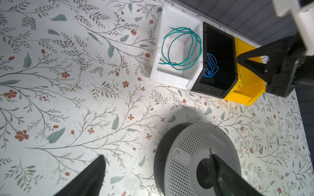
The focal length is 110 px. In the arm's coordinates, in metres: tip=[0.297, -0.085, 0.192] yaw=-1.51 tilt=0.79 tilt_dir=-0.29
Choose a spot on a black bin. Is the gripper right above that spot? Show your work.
Black bin: pixel (209, 88)
Going straight down, the gripper lands at: (131, 141)
Offset right in the picture: about 0.204 m
Offset up in the picture: about 0.130 m
Picture right, in the arm's axes = (cos(yaw), sin(yaw)) = (cos(-1.51), sin(-1.51)) = (0.061, -0.998)
Picture up, in the arm's axes = (-sin(yaw), cos(yaw)) = (0.998, 0.061)
Move = offset right * picture right + offset up * picture up = 0.204 * (0.061, -0.998) + 0.130 * (0.998, 0.061) = (0.142, -0.196) m
Goal = tip + move = (0.297, -0.085) + (0.142, -0.196) = (0.439, -0.281) m
Length of the move = sqrt(0.142^2 + (-0.196)^2) = 0.242 m
Lined up (within 0.02 m)? 0.242 >= 0.02, so no
